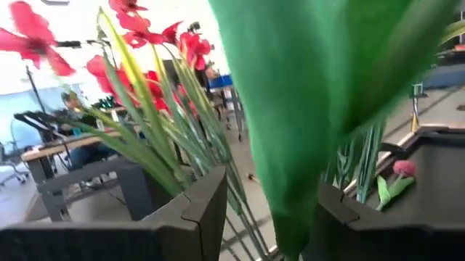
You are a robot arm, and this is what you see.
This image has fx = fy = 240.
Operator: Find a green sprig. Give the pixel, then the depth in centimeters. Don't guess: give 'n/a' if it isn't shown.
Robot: <305, 109>, 5.6 cm
